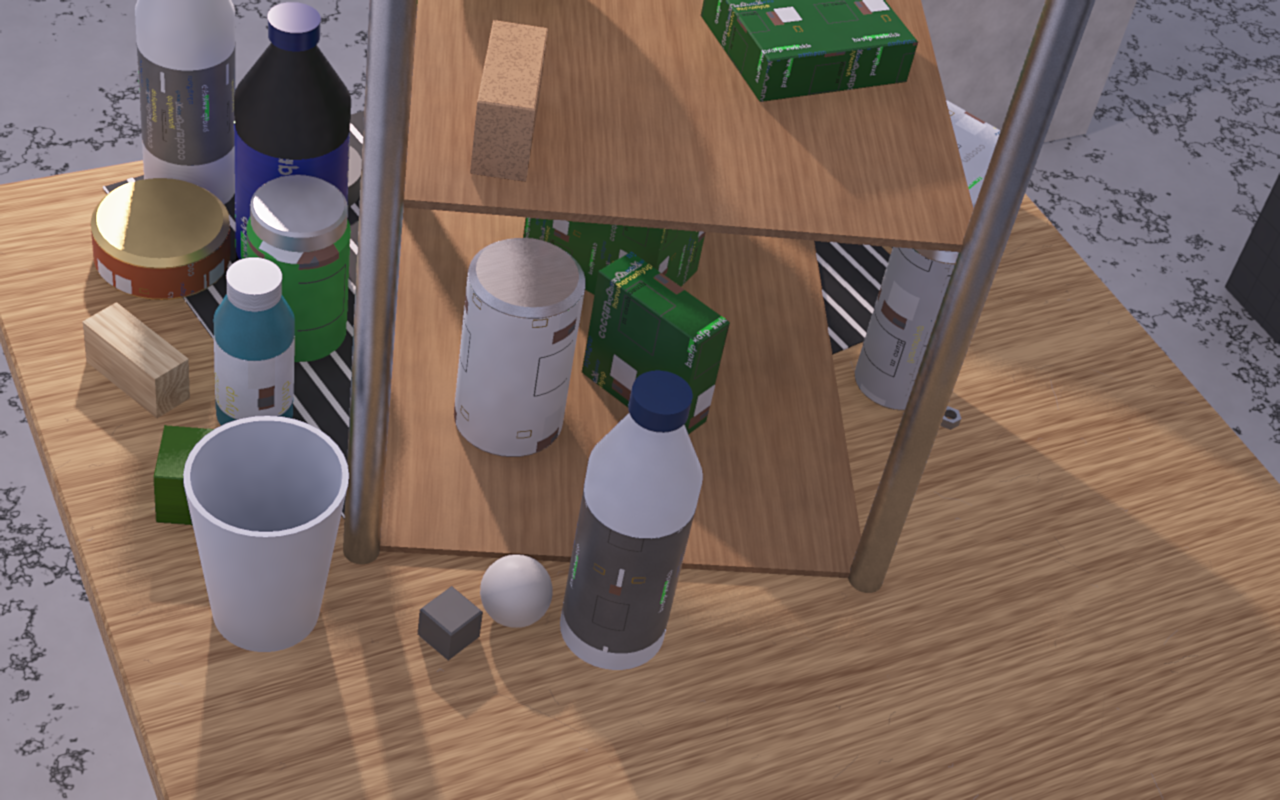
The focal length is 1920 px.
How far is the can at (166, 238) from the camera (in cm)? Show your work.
Actual span ≈ 8.3 cm
Edge pixels: (92, 241), (229, 236)
Span in pixels = √((229 - 92)² + (241 - 236)²) = 137 px
Depth = focal length · actual span / span in pixels = 1920 · 8.3 / 137 = 116.3 cm
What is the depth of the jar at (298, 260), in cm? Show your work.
Actual span ≈ 11.4 cm
Edge pixels: (298, 175), (298, 361)
Span in pixels = 361 - 175 = 186 px
Depth = focal length · actual span / span in pixels = 1920 · 11.4 / 186 = 117.7 cm
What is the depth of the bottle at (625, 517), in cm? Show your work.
Actual span ≈ 5.7 cm
Edge pixels: (580, 509), (689, 530)
Span in pixels = √((689 - 580)² + (530 - 509)²) = 111 px
Depth = focal length · actual span / span in pixels = 1920 · 5.7 / 111 = 98.6 cm
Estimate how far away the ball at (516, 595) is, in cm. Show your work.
Actual span ≈ 3.9 cm
Edge pixels: (516, 555), (516, 627)
Span in pixels = 627 - 555 = 72 px
Depth = focal length · actual span / span in pixels = 1920 · 3.9 / 72 = 104.0 cm
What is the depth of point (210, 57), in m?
1.180
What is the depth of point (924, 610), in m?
1.113
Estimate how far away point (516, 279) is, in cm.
107.1
